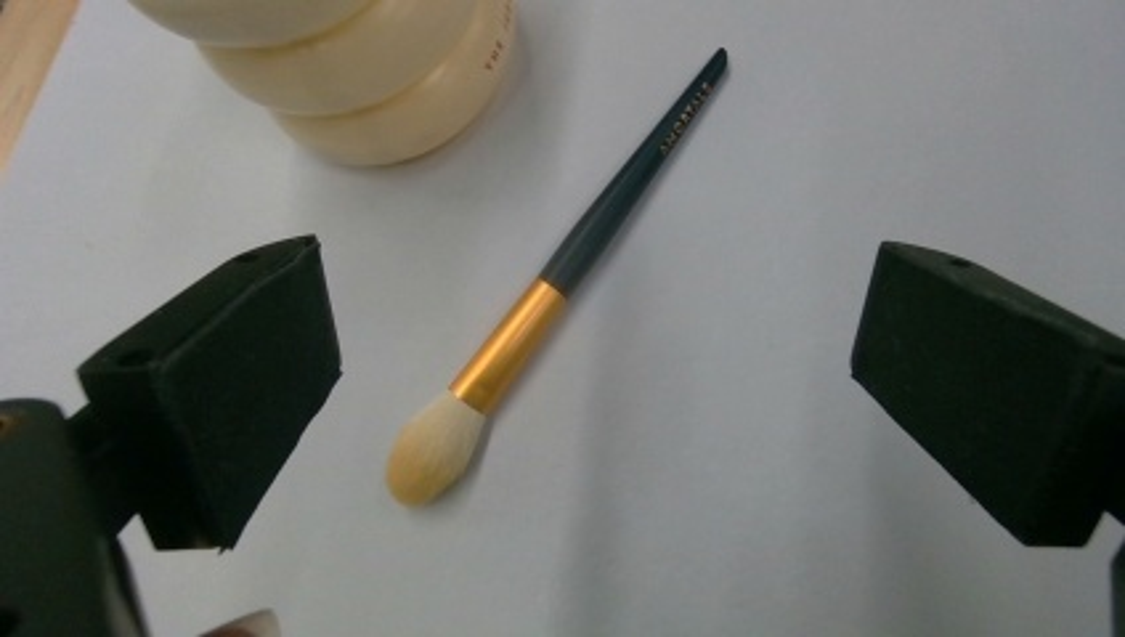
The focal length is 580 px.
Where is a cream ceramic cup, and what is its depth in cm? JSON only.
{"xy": [391, 131], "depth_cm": 20.1}
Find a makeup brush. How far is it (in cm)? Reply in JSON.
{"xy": [436, 444], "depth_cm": 17.6}
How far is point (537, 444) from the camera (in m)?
0.184
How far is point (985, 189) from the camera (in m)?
0.174
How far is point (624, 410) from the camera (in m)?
0.180
